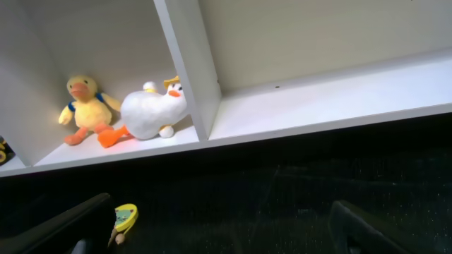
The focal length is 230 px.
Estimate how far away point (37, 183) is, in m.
0.526
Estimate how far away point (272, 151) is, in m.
0.409
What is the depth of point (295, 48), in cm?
44.1
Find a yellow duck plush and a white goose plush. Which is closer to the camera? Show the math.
Yellow duck plush: pixel (83, 106), depth: about 43.6 cm
White goose plush: pixel (150, 113), depth: about 34.1 cm
Depths: 34.1 < 43.6
Closer: white goose plush
